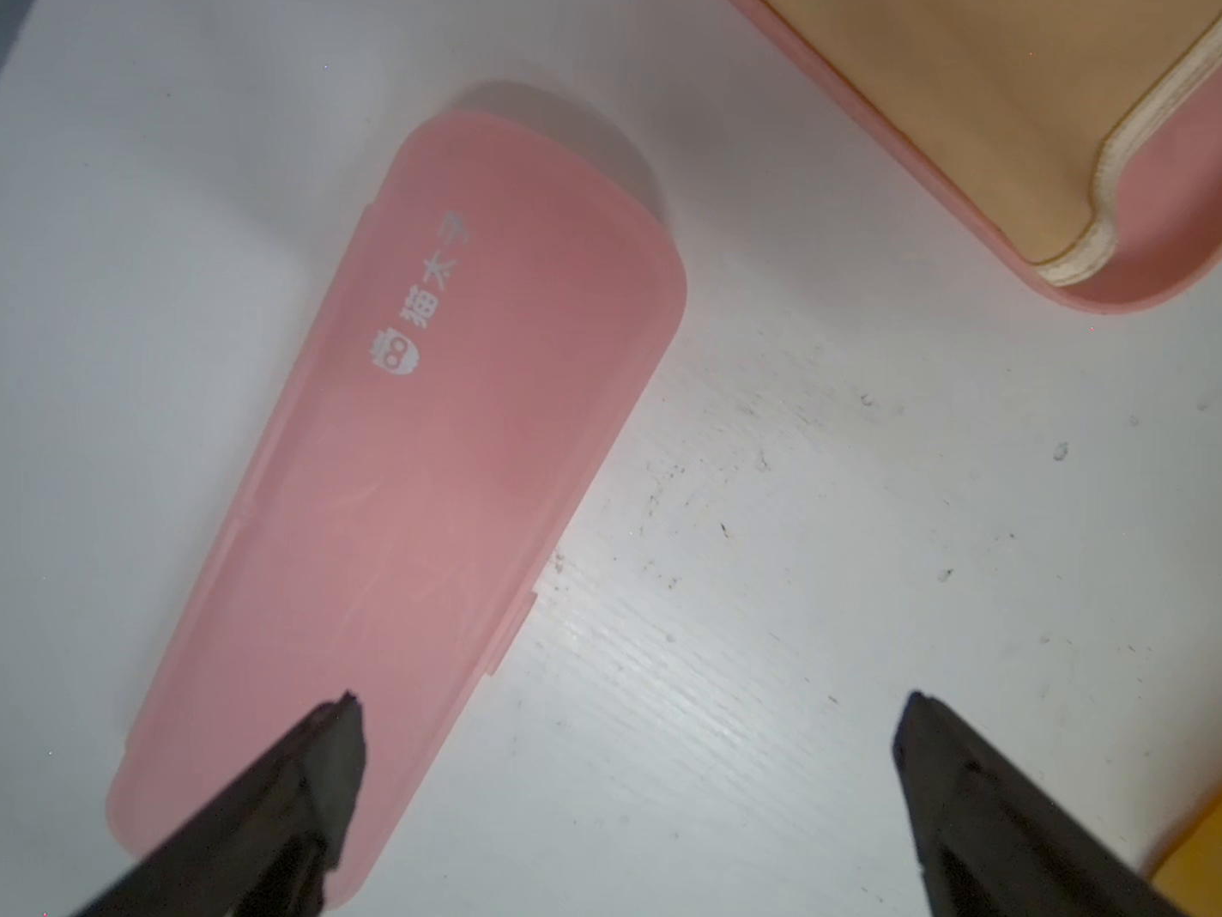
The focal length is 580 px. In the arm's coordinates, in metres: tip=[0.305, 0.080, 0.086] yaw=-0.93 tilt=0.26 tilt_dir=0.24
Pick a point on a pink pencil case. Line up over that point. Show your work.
Pink pencil case: pixel (404, 500)
Where the gripper would land: (604, 522)
Offset right in the image ≈ -0.051 m
Offset up in the image ≈ 0.014 m
Image right, in the arm's axes = (cos(yaw), sin(yaw)) = (cos(-0.93), sin(-0.93)) = (0.598, -0.802)
Image up, in the arm's axes = (-sin(yaw), cos(yaw)) = (0.802, 0.598)
Move = offset right × image right + offset up × image up = -0.051 × (0.598, -0.802) + 0.014 × (0.802, 0.598) = (-0.019, 0.049) m
Target = tip + move = (0.305, 0.080) + (-0.019, 0.049) = (0.286, 0.129) m
Distance to move = √((-0.019)² + 0.049²) = 0.053 m
Lined up before moving (within 0.02 m)? 0.053 ≥ 0.02, so no
